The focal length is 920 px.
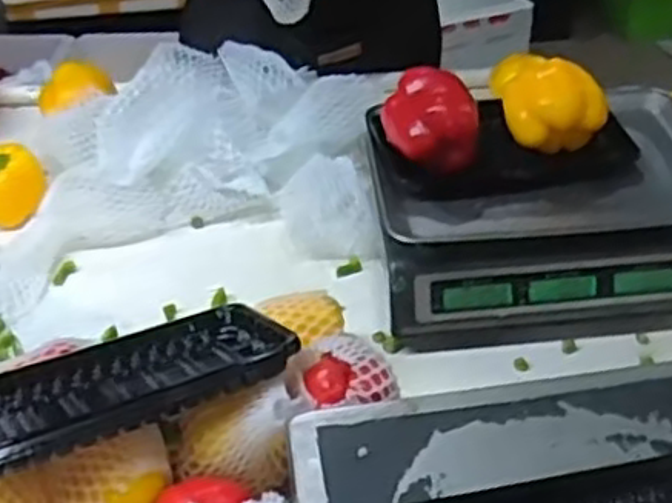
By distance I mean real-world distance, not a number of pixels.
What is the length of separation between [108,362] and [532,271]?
1.190 ft

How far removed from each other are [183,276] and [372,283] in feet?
0.62

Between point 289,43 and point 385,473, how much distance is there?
67.1cm

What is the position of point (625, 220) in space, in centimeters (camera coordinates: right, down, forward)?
(25.7, -2.7, 79.6)

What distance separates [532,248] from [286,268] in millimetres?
260

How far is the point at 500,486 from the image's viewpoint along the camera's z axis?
59.7 cm

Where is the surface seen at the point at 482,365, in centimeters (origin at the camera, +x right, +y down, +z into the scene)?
(12.9, 10.1, 80.9)

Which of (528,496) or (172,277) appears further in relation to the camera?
(172,277)

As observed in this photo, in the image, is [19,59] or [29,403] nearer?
[29,403]

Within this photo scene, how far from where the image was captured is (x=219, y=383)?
26.89 inches

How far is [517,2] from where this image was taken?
6.593 ft

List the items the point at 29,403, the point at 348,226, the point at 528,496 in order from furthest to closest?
the point at 348,226, the point at 29,403, the point at 528,496

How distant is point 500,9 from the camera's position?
2008 mm

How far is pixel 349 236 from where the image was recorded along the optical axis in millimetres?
933

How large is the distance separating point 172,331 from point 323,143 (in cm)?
34.3

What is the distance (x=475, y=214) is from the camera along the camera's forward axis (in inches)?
32.30

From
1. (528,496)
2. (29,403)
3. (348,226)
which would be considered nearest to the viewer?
(528,496)

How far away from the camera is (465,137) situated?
0.82 meters

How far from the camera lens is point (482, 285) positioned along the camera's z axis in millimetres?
811

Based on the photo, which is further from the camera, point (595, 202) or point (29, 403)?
point (595, 202)

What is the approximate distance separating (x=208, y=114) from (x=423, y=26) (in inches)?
14.64

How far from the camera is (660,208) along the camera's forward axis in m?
0.80

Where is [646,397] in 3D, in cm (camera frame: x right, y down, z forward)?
(22.5, 10.6, 65.2)
